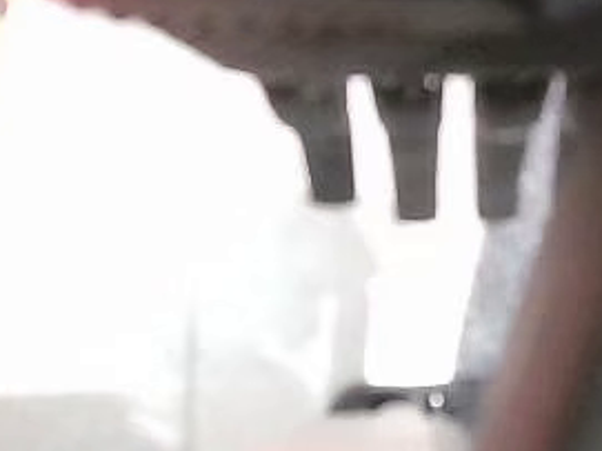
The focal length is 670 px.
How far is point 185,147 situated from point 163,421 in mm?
209

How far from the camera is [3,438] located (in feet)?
1.785

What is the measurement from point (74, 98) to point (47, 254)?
124 mm

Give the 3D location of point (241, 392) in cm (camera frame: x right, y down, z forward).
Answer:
(-4.3, 12.5, 52.2)

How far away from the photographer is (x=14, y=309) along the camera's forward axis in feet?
1.852

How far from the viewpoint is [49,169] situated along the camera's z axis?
0.585 metres

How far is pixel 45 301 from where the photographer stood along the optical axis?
562 mm

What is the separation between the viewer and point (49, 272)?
1.858 feet

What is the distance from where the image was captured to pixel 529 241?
1.656 feet

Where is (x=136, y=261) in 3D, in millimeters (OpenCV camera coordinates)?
(-120, 29, 557)

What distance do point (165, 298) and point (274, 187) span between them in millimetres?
117

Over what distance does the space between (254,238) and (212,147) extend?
0.265 ft

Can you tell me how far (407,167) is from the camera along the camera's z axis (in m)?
0.160

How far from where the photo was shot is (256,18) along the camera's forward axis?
0.211 feet

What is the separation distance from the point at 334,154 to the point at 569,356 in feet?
0.334

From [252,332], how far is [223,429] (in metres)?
0.074

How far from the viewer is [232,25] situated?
0.067 meters

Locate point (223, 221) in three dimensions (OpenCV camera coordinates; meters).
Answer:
(-0.057, -0.002, 0.552)
